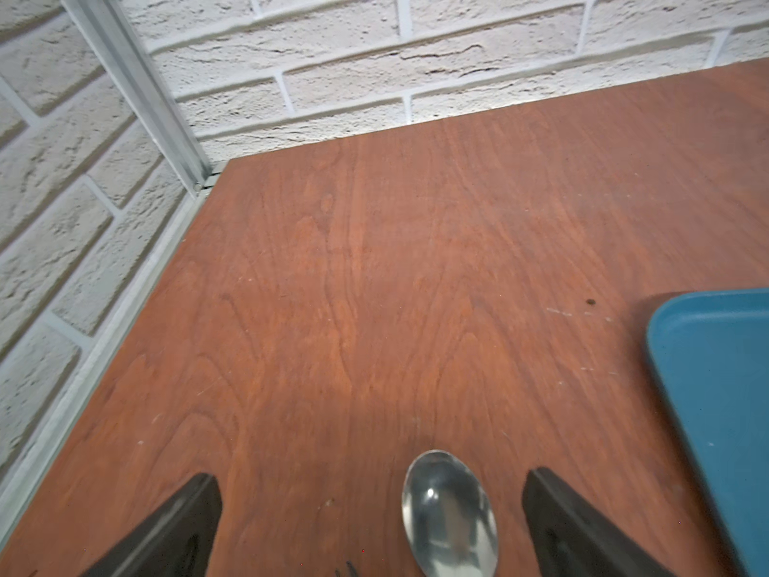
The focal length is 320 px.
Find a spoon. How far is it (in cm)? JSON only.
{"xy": [450, 525], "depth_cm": 11.8}
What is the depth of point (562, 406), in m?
0.15
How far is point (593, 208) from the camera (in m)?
0.23
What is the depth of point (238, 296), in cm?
25.0
